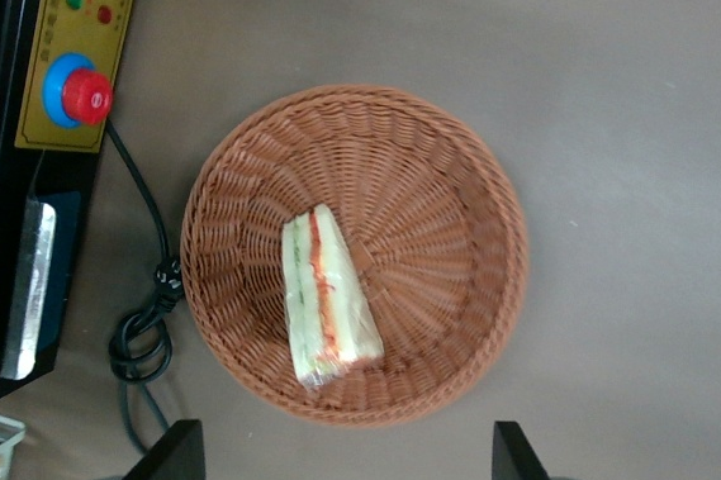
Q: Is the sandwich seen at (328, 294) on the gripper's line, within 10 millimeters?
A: no
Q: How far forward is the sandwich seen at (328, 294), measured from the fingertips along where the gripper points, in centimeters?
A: 21.9 centimeters
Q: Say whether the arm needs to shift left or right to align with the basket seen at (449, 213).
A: right
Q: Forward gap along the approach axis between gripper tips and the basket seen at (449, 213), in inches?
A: 11.3 inches
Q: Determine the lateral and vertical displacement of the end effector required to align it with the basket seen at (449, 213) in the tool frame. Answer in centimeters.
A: 6.8 centimeters to the right; 5.6 centimeters up
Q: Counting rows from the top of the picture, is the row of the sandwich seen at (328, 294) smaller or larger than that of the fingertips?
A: smaller
